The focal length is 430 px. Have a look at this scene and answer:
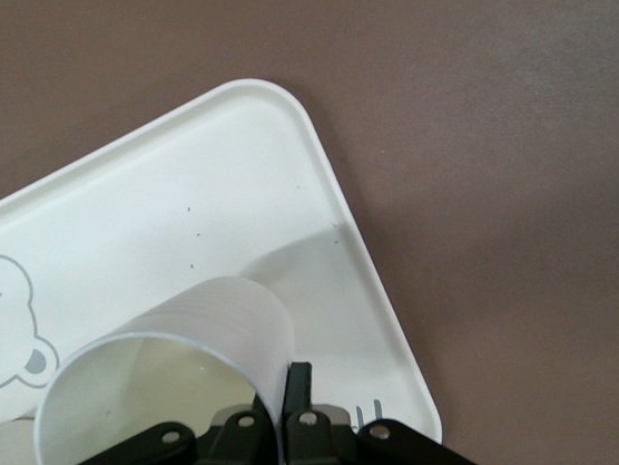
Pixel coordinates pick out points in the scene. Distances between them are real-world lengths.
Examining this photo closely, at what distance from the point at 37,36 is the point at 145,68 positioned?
6.4cm

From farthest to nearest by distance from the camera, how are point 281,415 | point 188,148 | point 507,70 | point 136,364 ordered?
point 188,148, point 507,70, point 136,364, point 281,415

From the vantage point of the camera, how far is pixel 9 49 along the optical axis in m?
0.234

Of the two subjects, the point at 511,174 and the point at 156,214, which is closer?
the point at 511,174

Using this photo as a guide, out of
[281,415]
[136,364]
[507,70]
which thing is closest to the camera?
[281,415]

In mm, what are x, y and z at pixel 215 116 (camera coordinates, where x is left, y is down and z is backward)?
(48, -59, -219)

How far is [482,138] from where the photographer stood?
0.207m

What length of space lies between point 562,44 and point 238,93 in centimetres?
15.5

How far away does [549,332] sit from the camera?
214 mm

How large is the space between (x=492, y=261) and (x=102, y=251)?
20.7 centimetres

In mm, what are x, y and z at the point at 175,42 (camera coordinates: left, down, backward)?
(69, -98, -222)

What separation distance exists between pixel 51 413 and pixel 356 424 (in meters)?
0.149

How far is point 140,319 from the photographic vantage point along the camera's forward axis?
138 mm

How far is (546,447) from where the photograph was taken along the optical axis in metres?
0.221

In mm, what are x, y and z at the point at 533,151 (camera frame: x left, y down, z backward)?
(-108, -39, -205)

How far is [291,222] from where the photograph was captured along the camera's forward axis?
0.221 metres

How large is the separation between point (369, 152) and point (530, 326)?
119 mm

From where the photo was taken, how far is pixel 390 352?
0.223 meters

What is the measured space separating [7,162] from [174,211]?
103 millimetres

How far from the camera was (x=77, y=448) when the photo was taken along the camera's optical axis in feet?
0.477

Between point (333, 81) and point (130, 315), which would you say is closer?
point (333, 81)

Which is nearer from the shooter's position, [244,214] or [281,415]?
[281,415]

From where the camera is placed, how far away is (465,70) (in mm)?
204
